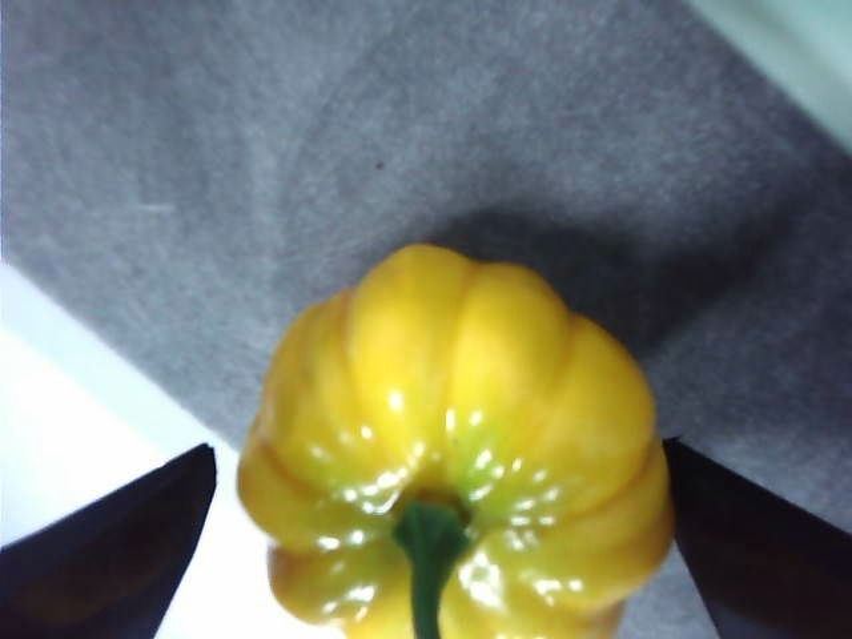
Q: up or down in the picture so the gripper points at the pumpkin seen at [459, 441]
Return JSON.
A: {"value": "up"}
